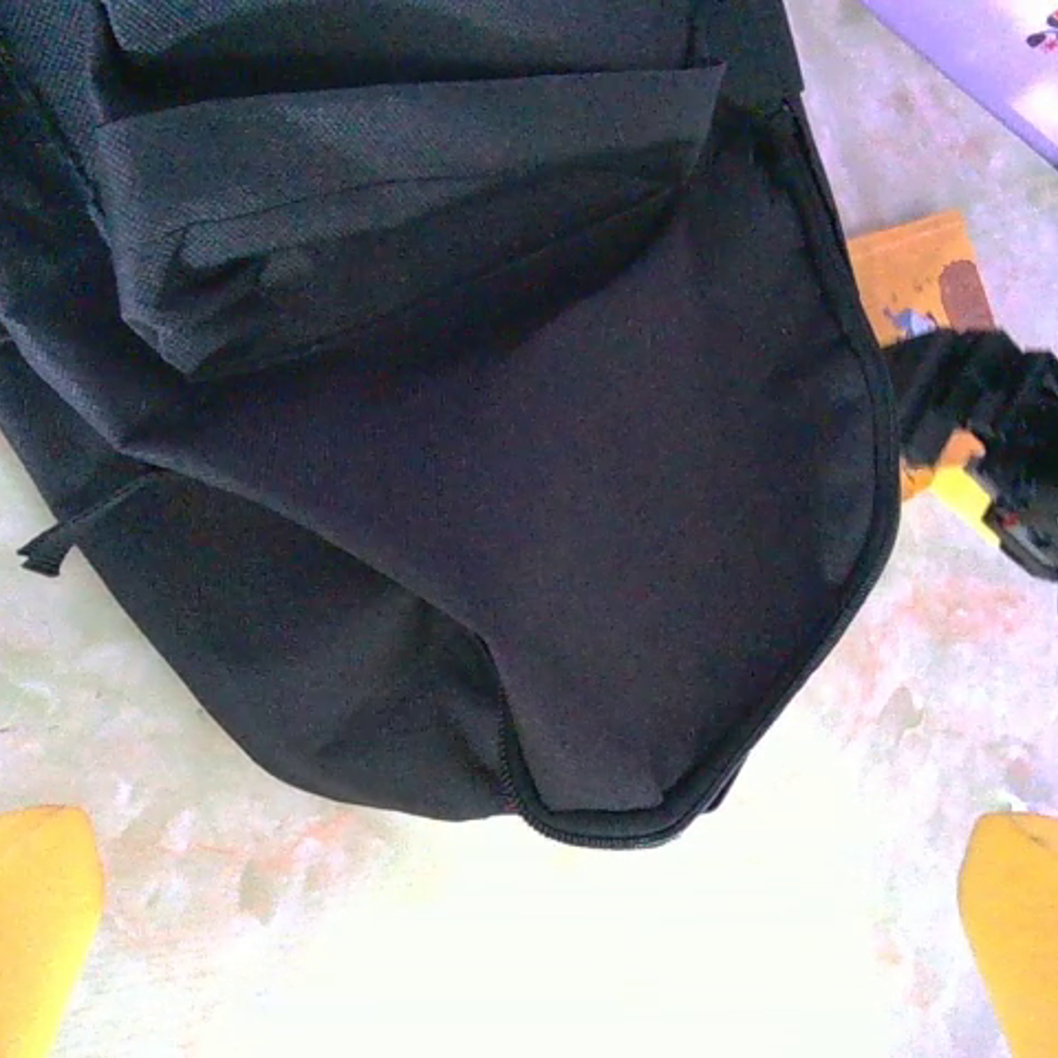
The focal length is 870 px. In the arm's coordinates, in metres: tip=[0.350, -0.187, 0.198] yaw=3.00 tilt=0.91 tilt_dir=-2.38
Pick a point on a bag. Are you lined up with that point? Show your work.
Bag: at (474, 441)
Spot straight below the gripper: (115, 714)
Offset right in the image ≈ 0.068 m
Offset up in the image ≈ 0.074 m
Image right, in the arm's axes = (cos(yaw), sin(yaw)) = (cos(3.00), sin(3.00)) = (-0.990, 0.141)
Image up, in the arm's axes = (-sin(yaw), cos(yaw)) = (-0.141, -0.990)
Move = offset right × image right + offset up × image up = 0.068 × (-0.990, 0.141) + 0.074 × (-0.141, -0.990) = (-0.078, -0.064) m
New position = tip + move = (0.350, -0.187) + (-0.078, -0.064) = (0.272, -0.251) m
Length of the move = √((-0.078)² + (-0.064)²) = 0.101 m
Lined up (within 0.02 m)? 0.101 ≥ 0.02, so no
